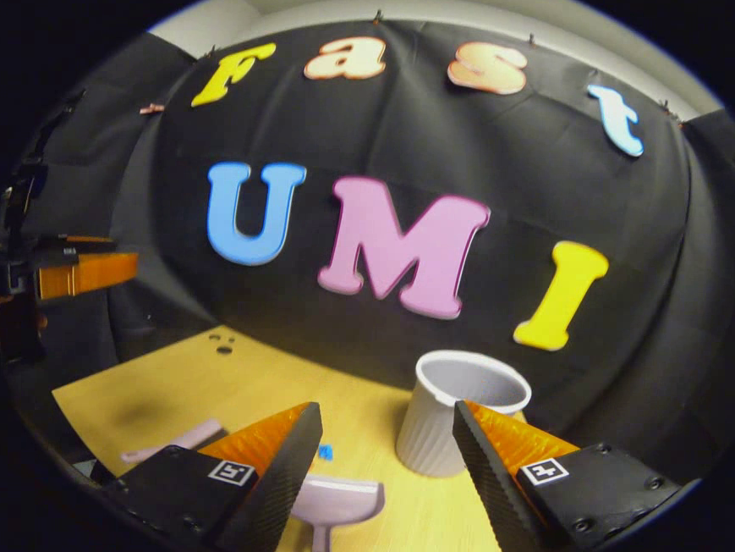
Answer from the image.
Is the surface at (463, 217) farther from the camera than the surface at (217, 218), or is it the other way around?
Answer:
The surface at (217, 218).
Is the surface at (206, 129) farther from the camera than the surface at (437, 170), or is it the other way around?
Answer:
The surface at (206, 129).
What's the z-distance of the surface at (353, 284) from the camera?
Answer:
692 millimetres.
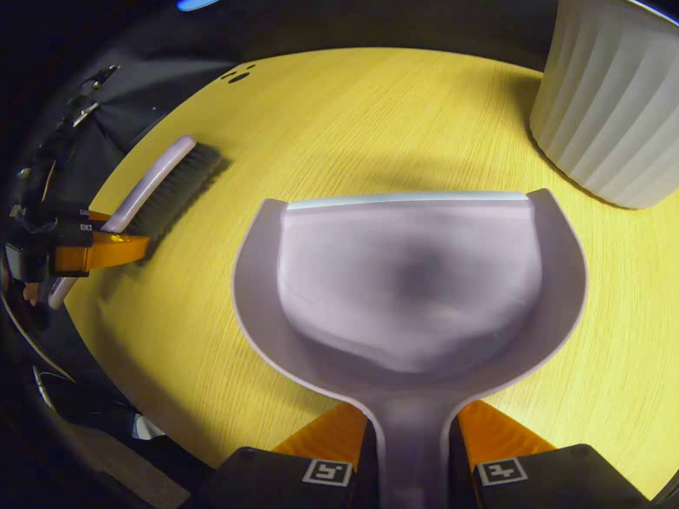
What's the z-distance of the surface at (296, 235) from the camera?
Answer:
206 millimetres.
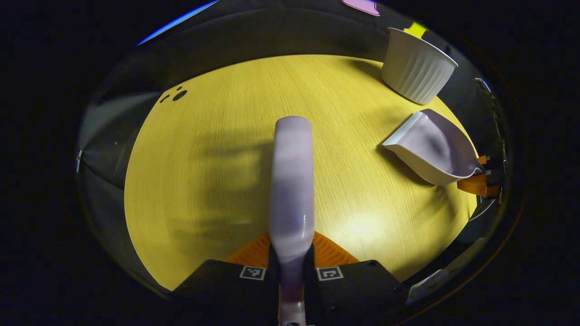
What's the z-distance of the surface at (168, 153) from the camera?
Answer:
193 millimetres.
